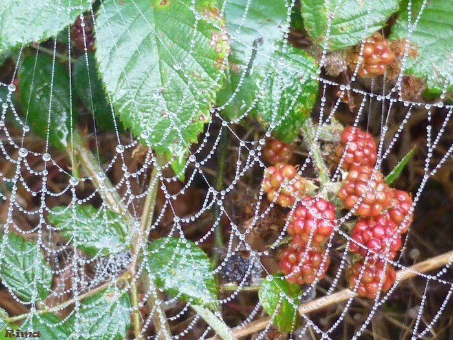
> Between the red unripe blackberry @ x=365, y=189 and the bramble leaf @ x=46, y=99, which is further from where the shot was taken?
The bramble leaf
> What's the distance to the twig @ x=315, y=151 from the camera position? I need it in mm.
231 mm
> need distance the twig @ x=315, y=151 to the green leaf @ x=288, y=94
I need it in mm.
20 mm
